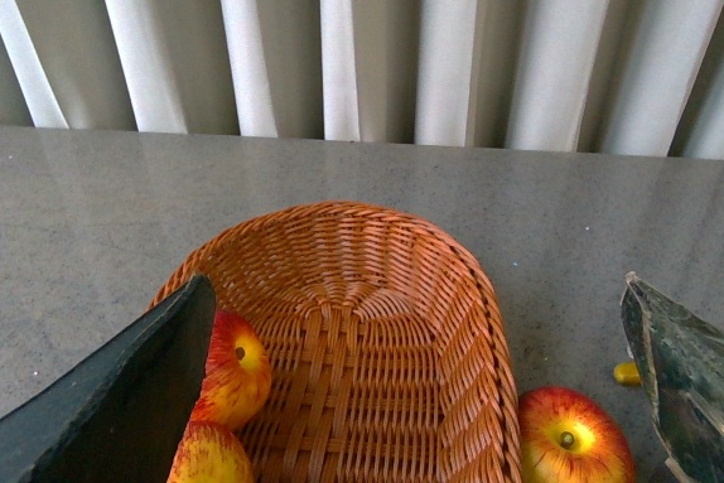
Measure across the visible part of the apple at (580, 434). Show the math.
Physical size ≈ 5.7 cm
Opposite edges: (521, 434), (622, 434)
Size in the image = 622 − 521 = 101 px
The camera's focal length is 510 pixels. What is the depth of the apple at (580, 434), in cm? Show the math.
Distance = focal length × physical size ÷ size in the image = 510 × 5.7 ÷ 101 = 28.8 cm
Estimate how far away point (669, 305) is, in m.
0.088
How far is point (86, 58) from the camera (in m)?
0.681
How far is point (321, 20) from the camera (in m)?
0.605
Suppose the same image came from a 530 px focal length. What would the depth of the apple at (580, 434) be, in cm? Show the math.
Distance = focal length × physical size ÷ size in the image = 530 × 5.7 ÷ 101 = 29.9 cm
